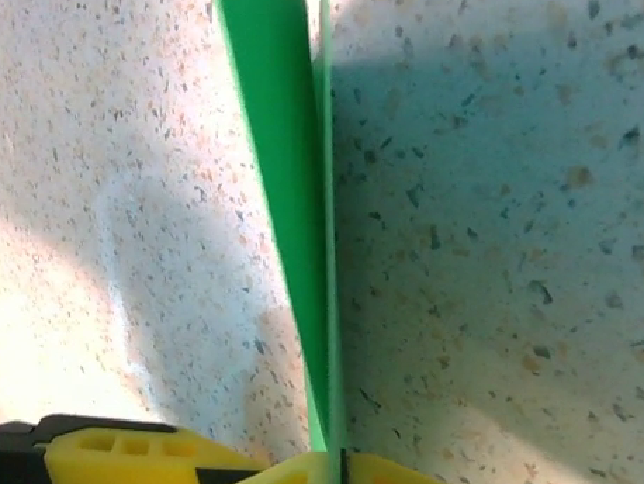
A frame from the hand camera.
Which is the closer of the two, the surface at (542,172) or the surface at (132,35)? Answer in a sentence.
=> Looking at the surface at (542,172) and the surface at (132,35), the camera sits closer to the surface at (542,172).
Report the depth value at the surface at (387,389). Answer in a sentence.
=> Seen from the camera, the surface at (387,389) lies at a depth of 4.7 inches.
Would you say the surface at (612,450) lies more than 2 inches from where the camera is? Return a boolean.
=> True
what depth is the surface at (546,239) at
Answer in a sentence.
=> The camera sees the surface at (546,239) at a depth of 3.4 inches.
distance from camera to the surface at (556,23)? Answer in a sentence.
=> The camera sees the surface at (556,23) at a depth of 3.2 inches.
